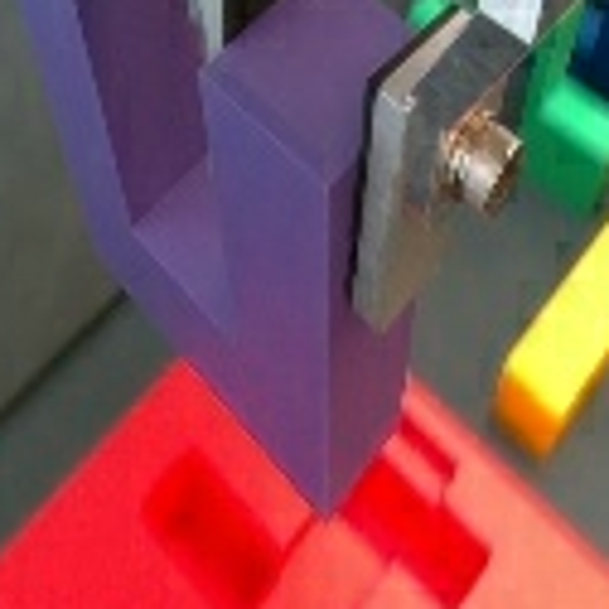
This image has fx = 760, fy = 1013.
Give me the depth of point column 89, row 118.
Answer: 0.188 m from the camera.
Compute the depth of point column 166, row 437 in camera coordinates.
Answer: I'd estimate 0.374 m.
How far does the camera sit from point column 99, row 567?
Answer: Roughly 0.341 m from the viewpoint.
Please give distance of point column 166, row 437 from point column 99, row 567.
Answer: Straight line: 0.059 m.
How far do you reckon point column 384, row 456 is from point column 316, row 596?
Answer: My estimate is 0.067 m.
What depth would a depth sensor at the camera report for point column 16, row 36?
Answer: It's about 0.436 m away.
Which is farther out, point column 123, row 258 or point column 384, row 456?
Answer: Point column 384, row 456, it's more distant.
